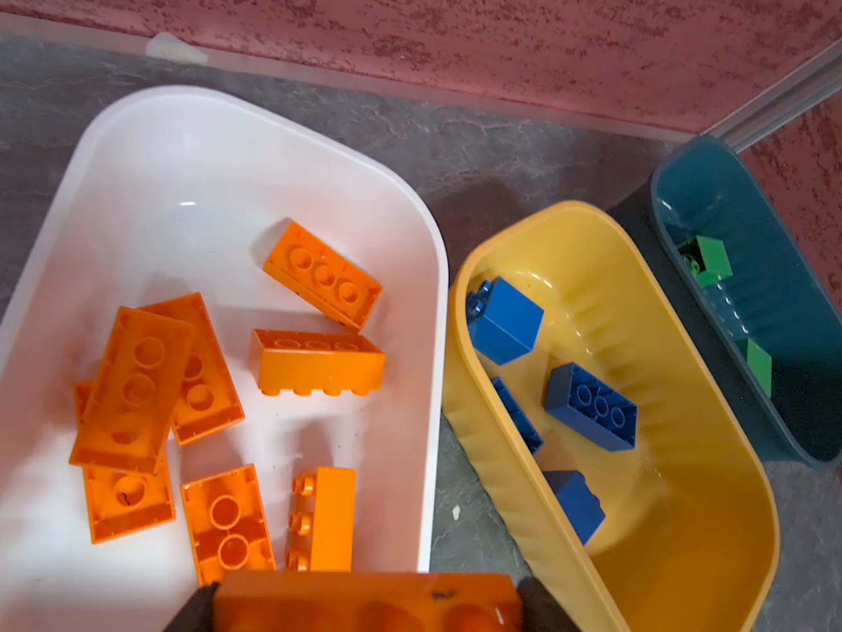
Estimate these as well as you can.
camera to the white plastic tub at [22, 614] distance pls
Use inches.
About 6.7 inches.
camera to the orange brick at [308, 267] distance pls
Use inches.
About 9.7 inches.
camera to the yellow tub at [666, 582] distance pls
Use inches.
About 11.2 inches.
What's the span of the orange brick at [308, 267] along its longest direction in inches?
About 2.5 inches.
